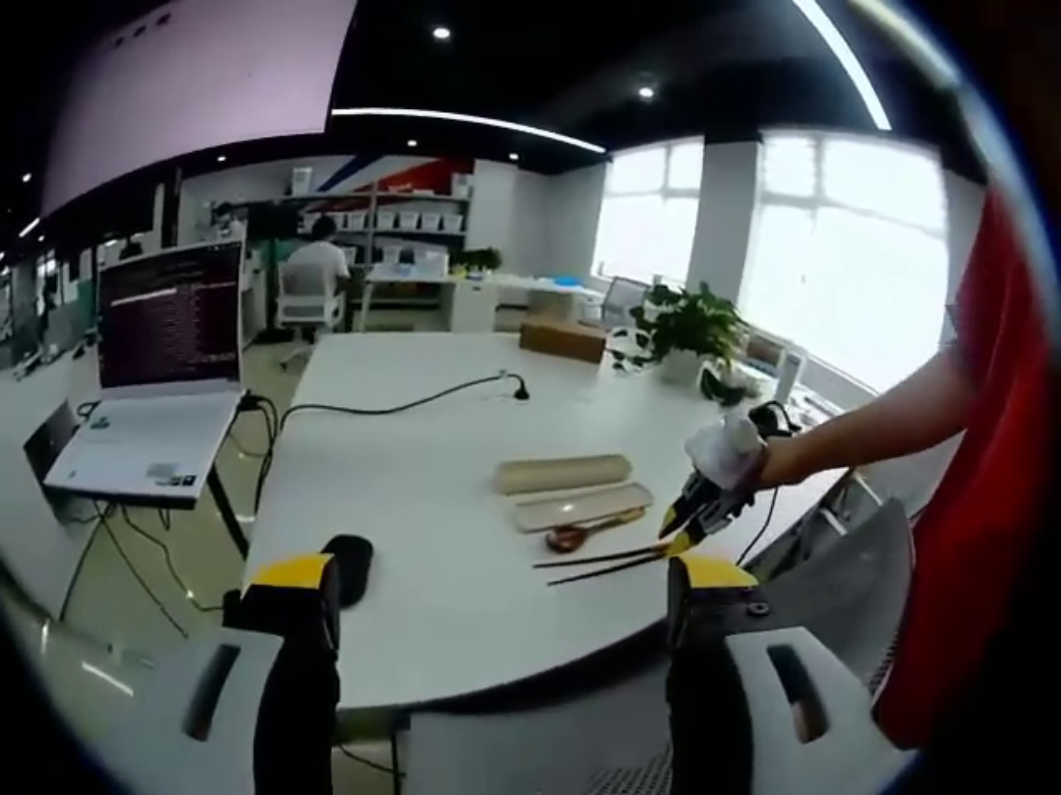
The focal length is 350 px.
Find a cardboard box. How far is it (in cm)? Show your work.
Pixel: (547, 335)
Endpoints: (522, 330), (604, 347)
Size in pixels = √((604 − 522)² + (347 − 330)²) = 84 px
Real size ≈ 30.0 cm
Depth = focal length × real size ÷ size in pixels = 350 × 30.0 ÷ 84 = 125.0 cm
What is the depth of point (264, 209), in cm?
360.4
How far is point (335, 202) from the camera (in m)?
4.667
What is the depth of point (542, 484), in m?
0.544
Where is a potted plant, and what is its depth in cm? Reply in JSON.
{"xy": [690, 332], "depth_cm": 110.8}
